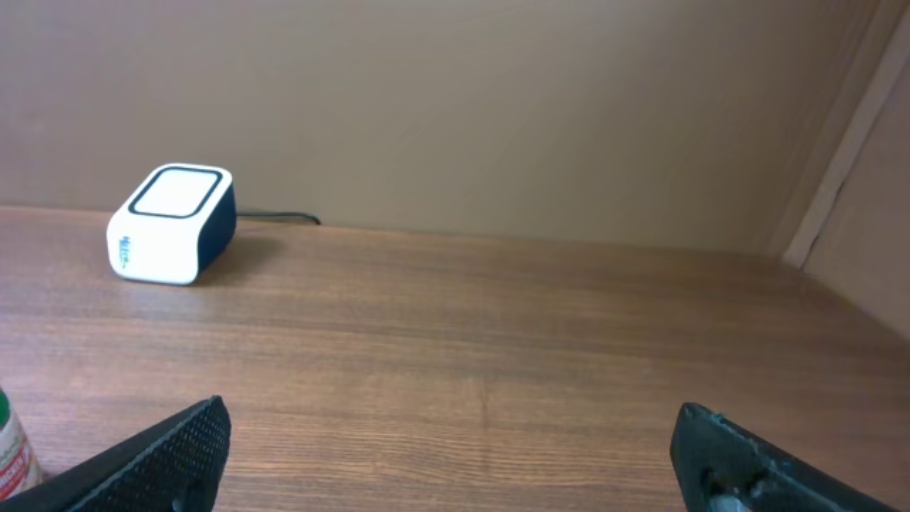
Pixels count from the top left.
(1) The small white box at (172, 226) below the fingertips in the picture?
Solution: No.
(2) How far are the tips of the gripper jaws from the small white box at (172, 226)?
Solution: 17 in.
